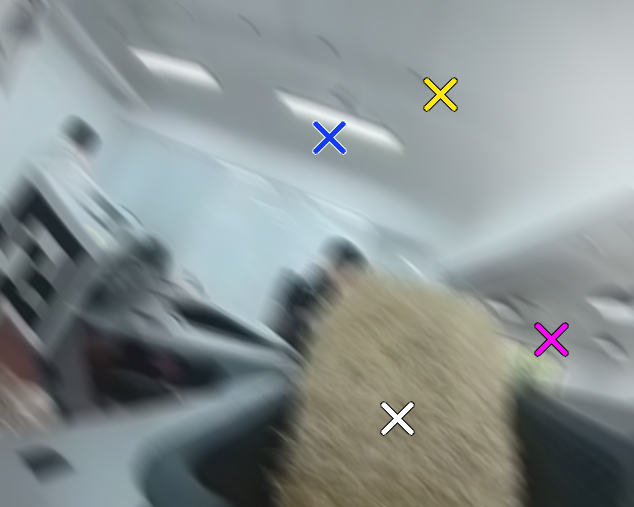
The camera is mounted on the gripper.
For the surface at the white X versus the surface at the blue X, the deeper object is the surface at the blue X.
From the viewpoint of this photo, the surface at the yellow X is two hundred seventy-six centimetres away.
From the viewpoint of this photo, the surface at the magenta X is four hundred forty-eight centimetres away.
